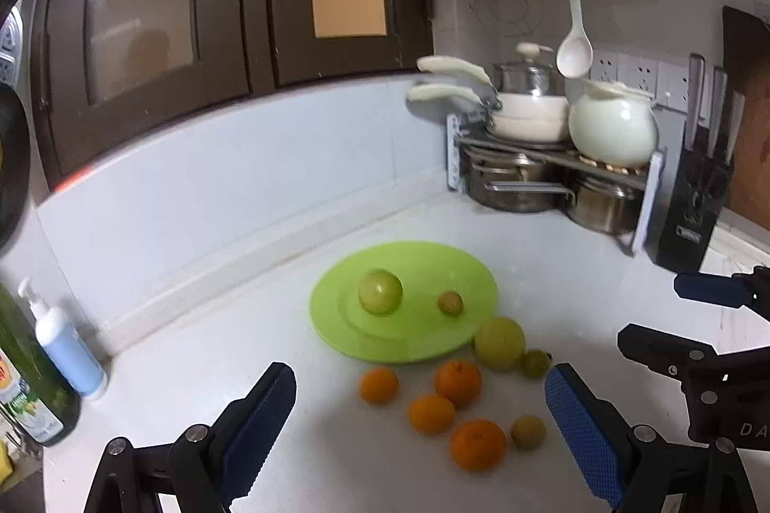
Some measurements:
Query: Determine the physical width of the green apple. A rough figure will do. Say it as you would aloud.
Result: Five centimetres
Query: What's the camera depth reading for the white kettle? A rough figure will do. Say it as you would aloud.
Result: Thirty-seven centimetres
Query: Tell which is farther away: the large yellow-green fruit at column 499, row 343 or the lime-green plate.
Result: The lime-green plate
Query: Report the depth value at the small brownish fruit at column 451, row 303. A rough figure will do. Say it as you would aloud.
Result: Thirty-five centimetres
